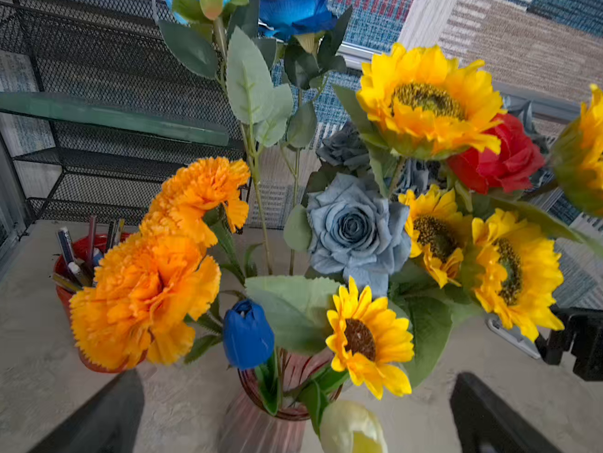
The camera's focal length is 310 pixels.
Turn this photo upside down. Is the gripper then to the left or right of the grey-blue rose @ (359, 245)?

Right

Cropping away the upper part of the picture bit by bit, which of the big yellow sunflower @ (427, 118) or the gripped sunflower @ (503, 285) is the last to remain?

The gripped sunflower

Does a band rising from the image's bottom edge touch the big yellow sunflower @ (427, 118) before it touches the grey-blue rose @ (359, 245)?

No

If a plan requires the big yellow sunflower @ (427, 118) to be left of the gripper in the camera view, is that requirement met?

No

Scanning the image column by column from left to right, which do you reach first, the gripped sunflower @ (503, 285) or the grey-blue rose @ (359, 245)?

The grey-blue rose

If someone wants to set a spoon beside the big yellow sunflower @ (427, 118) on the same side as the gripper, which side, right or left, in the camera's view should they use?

Left

